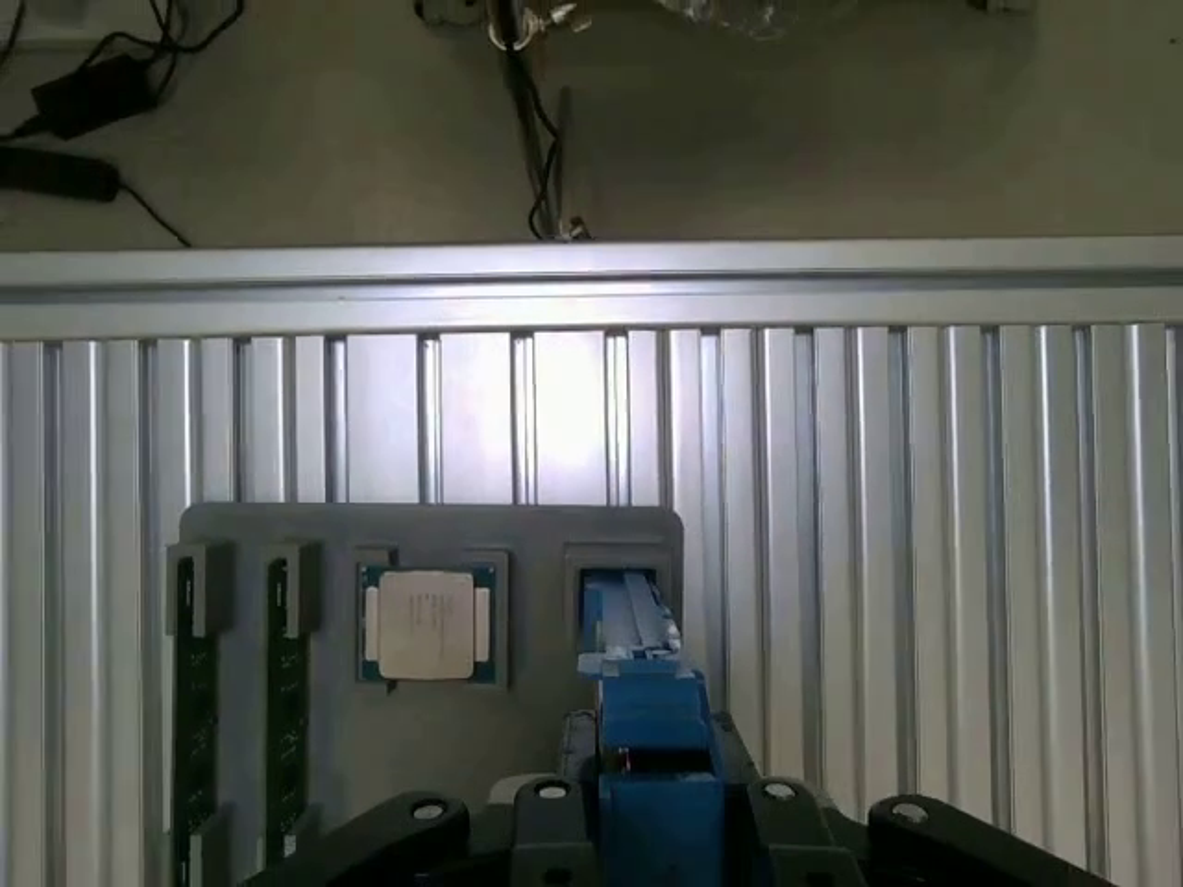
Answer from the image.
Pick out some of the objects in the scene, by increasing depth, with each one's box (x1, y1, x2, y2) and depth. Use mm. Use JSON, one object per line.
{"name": "green RAM module", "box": [264, 558, 309, 865], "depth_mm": 281}
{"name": "green RAM module", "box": [172, 556, 218, 887], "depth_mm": 281}
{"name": "gray plastic tray", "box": [177, 503, 682, 881], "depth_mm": 293}
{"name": "black power adapter", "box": [31, 54, 157, 140], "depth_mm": 1131}

